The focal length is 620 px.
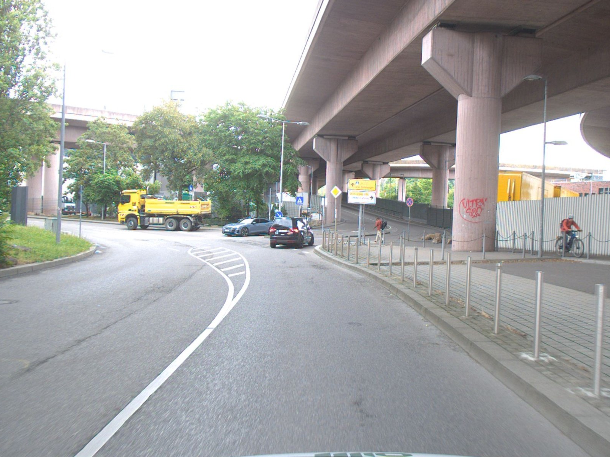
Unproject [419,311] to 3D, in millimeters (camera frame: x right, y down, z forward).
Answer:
(2136, 1476, 11395)

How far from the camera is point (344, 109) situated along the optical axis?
54.2 metres

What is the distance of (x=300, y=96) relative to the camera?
6380 centimetres

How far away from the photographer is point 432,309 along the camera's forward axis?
34.4ft

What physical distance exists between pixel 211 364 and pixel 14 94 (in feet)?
151

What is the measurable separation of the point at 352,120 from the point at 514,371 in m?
56.2

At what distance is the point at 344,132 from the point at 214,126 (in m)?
16.6

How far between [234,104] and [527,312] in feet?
186

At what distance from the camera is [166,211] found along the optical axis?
54537 millimetres

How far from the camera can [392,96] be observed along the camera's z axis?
47.2 meters

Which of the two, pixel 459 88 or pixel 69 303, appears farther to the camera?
pixel 459 88

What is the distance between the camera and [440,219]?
7236 cm

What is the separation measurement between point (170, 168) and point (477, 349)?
6371 cm

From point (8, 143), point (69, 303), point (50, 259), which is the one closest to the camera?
point (69, 303)

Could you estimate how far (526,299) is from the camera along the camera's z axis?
40.1 ft

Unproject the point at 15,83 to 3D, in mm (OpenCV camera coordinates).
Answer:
(-23136, -11026, 50225)

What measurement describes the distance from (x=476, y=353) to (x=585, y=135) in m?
79.5

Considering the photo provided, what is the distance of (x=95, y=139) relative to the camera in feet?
240

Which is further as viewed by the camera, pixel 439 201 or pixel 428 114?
pixel 439 201

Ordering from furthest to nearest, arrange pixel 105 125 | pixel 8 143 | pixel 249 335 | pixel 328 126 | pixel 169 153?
pixel 105 125
pixel 328 126
pixel 169 153
pixel 8 143
pixel 249 335

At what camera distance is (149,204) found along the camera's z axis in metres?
54.7

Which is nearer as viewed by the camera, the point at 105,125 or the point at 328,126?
the point at 328,126

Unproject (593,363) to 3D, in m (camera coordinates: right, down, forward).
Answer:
(3.23, 1.44, 6.78)
